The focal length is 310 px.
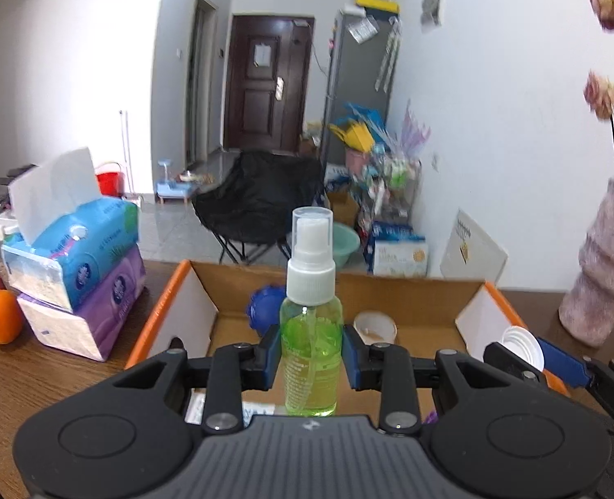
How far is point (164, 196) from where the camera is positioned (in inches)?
94.86

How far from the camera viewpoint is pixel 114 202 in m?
0.279

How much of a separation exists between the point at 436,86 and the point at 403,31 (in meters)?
1.014

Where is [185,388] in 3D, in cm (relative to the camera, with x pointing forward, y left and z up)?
(8.3, 3.8, -4.3)

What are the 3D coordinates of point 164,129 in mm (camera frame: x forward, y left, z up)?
(2402, 1286, 1086)

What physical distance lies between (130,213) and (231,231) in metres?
1.039

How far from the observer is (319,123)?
13.132 ft

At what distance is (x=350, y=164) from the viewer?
8.231 ft

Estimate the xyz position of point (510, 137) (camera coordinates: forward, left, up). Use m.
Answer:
(0.889, -0.745, 0.419)

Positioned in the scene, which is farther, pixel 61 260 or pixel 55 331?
pixel 55 331

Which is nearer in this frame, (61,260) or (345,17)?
(61,260)

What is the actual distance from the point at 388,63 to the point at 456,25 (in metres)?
1.194

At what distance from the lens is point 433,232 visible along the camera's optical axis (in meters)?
1.529

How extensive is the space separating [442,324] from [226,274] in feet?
0.827

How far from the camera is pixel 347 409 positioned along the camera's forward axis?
0.235 metres

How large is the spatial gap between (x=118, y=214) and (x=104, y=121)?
2559 millimetres

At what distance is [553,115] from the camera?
647 mm

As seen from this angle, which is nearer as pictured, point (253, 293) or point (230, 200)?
point (253, 293)

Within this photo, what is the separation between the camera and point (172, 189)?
7.818ft

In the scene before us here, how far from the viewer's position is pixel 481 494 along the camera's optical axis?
0.108 ft

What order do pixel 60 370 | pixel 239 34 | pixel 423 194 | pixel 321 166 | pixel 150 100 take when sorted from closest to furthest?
1. pixel 60 370
2. pixel 321 166
3. pixel 423 194
4. pixel 150 100
5. pixel 239 34

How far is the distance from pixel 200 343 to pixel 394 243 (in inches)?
57.71

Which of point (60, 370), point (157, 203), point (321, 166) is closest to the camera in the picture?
point (60, 370)
